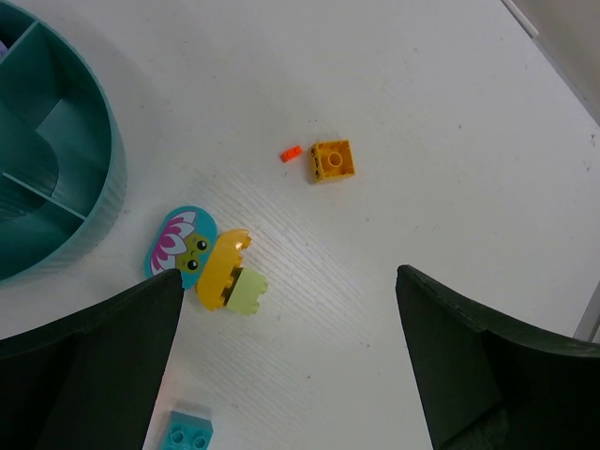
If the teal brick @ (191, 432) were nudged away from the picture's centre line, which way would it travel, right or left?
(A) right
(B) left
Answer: B
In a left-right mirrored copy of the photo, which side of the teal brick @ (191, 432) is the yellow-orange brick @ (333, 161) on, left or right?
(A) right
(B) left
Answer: B
